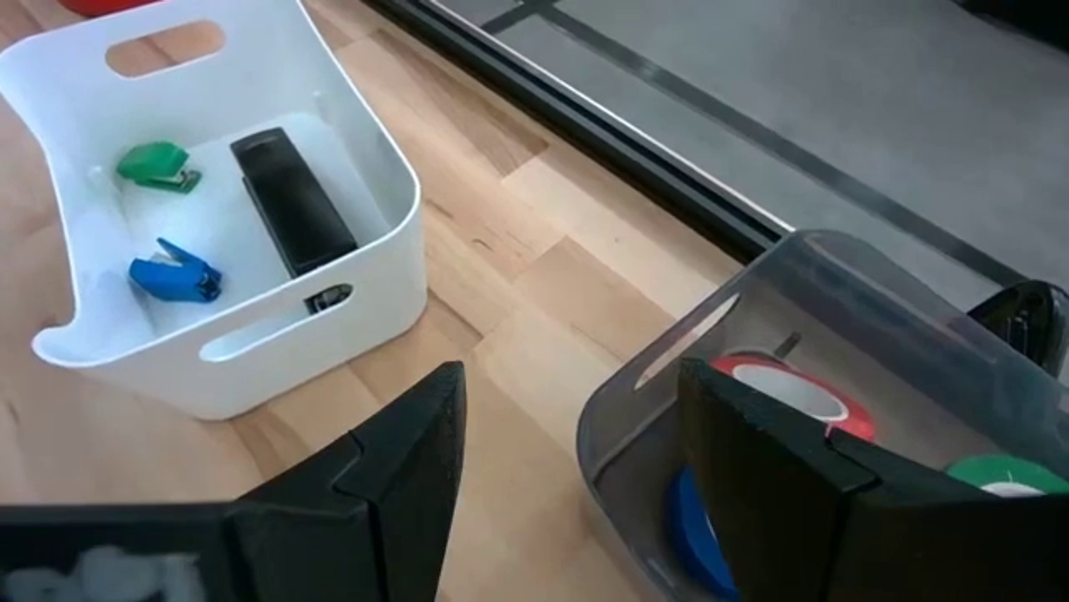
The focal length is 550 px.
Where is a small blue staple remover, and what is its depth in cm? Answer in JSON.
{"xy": [176, 276], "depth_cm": 25.8}
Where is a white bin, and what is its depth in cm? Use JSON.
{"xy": [224, 106], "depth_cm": 31.7}
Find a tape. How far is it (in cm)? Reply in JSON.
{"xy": [789, 385], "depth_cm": 21.2}
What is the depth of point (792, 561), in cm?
6.9
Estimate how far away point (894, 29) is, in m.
1.898
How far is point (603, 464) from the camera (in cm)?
23.4
